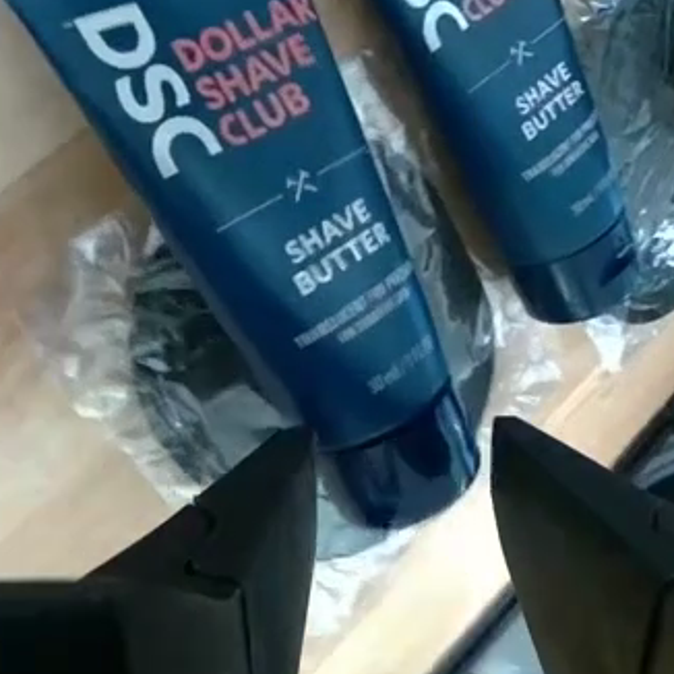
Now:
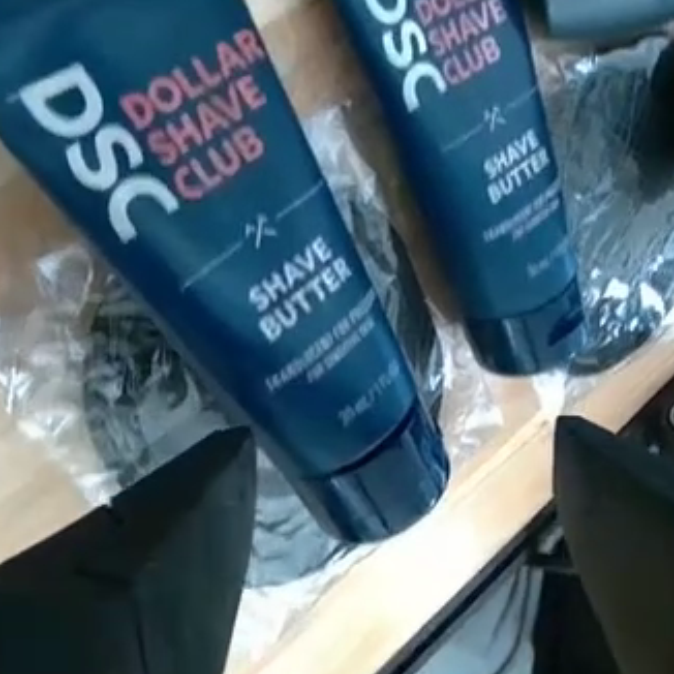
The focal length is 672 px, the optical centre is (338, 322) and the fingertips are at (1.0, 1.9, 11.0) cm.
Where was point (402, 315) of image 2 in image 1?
[444, 267]
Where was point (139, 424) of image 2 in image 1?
[190, 399]
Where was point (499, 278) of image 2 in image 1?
[541, 219]
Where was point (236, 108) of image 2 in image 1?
[285, 64]
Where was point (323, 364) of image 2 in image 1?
[356, 327]
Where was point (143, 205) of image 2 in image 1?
[187, 143]
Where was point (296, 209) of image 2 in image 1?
[338, 168]
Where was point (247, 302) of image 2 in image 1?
[282, 254]
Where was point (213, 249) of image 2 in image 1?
[253, 197]
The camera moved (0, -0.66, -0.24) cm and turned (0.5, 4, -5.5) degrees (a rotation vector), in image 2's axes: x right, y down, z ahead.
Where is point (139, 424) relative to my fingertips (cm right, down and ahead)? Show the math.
Match in image 1: (190, 399)
Lens distortion: small
Without the rotation = (190, 399) rotated by (-0.5, -4, 5.5) degrees = (133, 389)
Parallax in y = 389 - 424 = -35 px
Pixels from centre = 389 - 322 = 67 px
Depth = (focal length * move down - pixels from centre * move ahead) / parallax = (672 * (-0.66) - 67 * (-0.24)) / (-35) = (-443.52 - (-16.08)) / (-35) = -427.44 / (-35) = 12.2 cm
Right of the camera = (x - centre x) * depth / focal length = (139 - 338) * 12.2 / 672 = -3.6 cm
Down from the camera = (y - centre y) * depth / focal length = (424 - 322) * 12.2 / 672 = 1.9 cm
Offset = (right, down, depth) - fingertips = (-3.6, 1.9, 12.2) - (1.0, 1.9, 11.0) = (-4.6, 0.0, 1.2) cm
Is that point where the fingertips would close? maybe
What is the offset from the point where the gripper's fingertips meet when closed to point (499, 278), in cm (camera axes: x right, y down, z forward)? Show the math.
Match in image 1: (541, 219)
Lens distortion: small
Without the rotation = (541, 219) rotated by (-0.5, -4, 5.5) degrees = (499, 244)
Parallax in y = 244 - 278 = -34 px
Pixels from centre = 244 - 322 = -78 px
Depth = (focal length * move down - pixels from centre * move ahead) / parallax = (672 * (-0.66) - (-78) * (-0.24)) / (-34) = (-443.52 - 18.72) / (-34) = -462.24 / (-34) = 13.6 cm
Right of the camera = (x - centre x) * depth / focal length = (499 - 338) * 13.6 / 672 = 3.3 cm
Down from the camera = (y - centre y) * depth / focal length = (278 - 322) * 13.6 / 672 = -0.9 cm
Offset = (right, down, depth) - fingertips = (3.3, -0.9, 13.6) - (1.0, 1.9, 11.0) = (2.3, -2.8, 2.6) cm
Is that point where the fingertips would close? no
